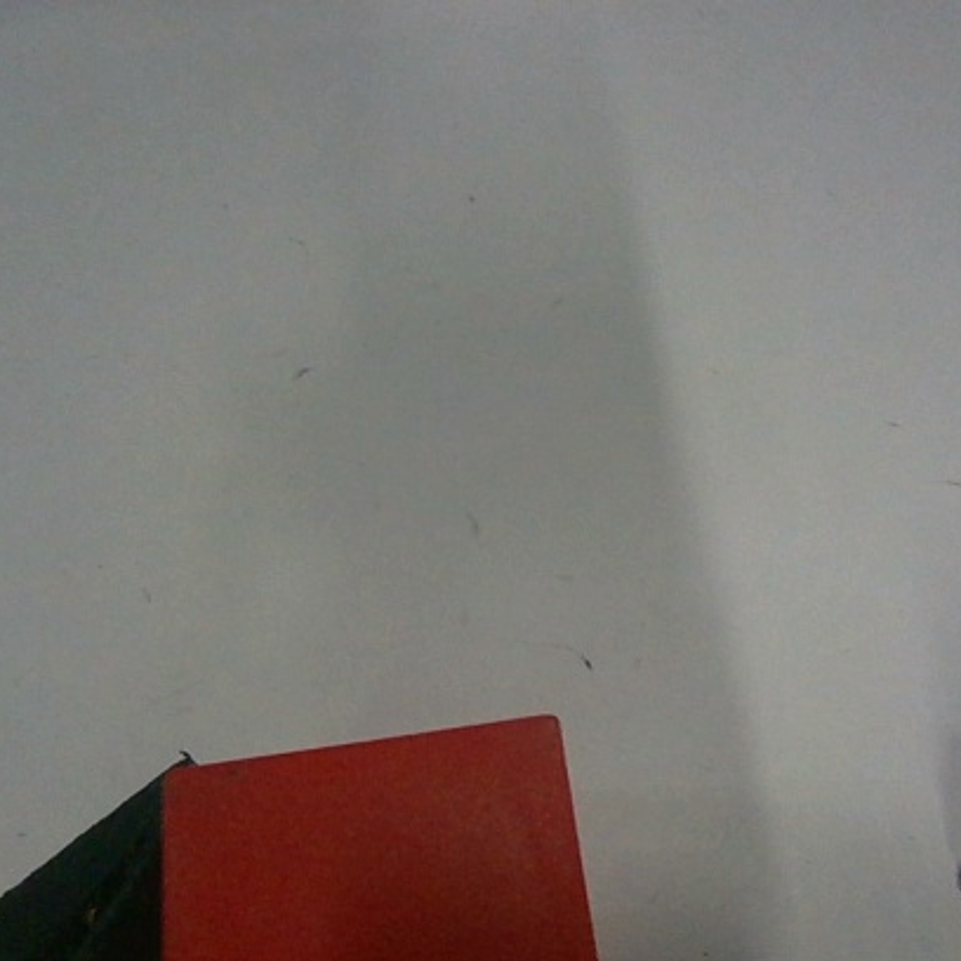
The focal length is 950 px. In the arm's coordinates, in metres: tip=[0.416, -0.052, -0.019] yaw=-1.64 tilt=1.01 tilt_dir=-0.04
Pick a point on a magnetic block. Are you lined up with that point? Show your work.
Magnetic block: at (373, 931)
Where the gripper would land if lowered straight down: (602, 817)
Offset right in the picture ≈ -0.019 m
Offset up in the picture ≈ -0.017 m
Picture right, in the arm's axes = (cos(yaw), sin(yaw)) = (cos(-1.64), sin(-1.64)) = (-0.069, -0.998)
Picture up, in the arm's axes = (-sin(yaw), cos(yaw)) = (0.998, -0.069)
Move = offset right * picture right + offset up * picture up = -0.019 * (-0.069, -0.998) + (-0.017) * (0.998, -0.069) = (-0.016, 0.020) m
Target = tip + move = (0.416, -0.052) + (-0.016, 0.020) = (0.400, -0.032) m
Length of the move = sqrt((-0.016)^2 + 0.020^2) = 0.026 m
Lined up (within 0.02 m)? 0.026 >= 0.02, so no
